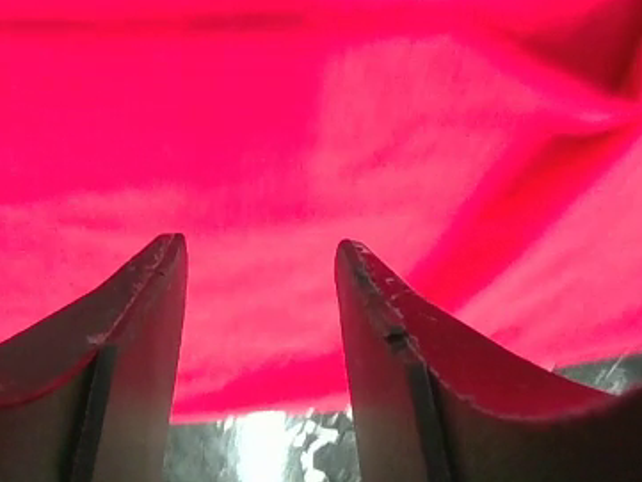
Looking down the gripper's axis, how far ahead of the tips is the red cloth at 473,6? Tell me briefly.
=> 6.6 cm along the approach axis.
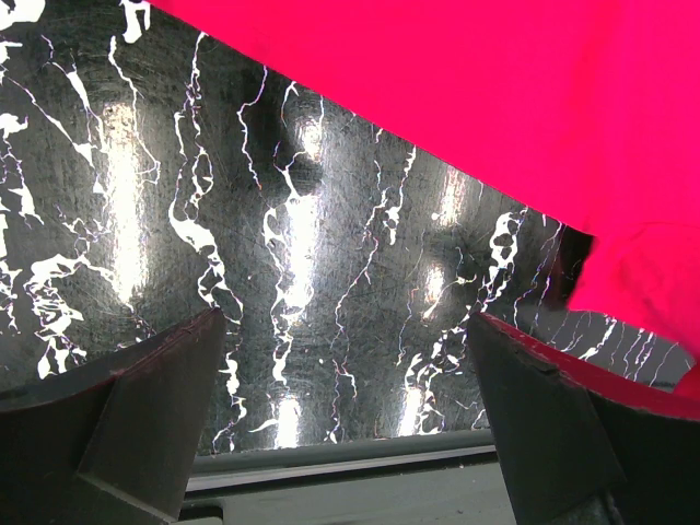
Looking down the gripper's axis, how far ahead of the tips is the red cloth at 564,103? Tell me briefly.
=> 18.4 cm along the approach axis.
